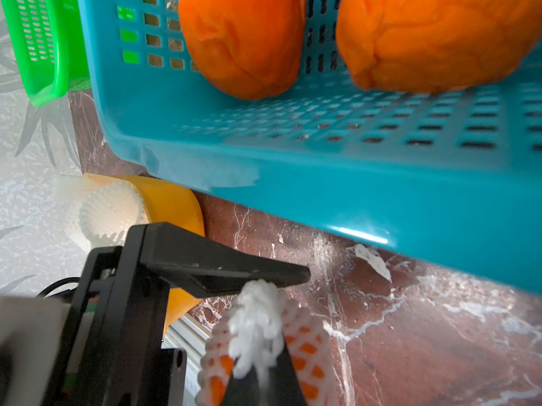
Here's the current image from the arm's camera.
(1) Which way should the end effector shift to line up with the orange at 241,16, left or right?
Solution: Left
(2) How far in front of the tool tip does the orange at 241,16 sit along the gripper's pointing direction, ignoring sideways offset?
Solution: ~2.8 inches
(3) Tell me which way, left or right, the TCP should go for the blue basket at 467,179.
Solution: Right
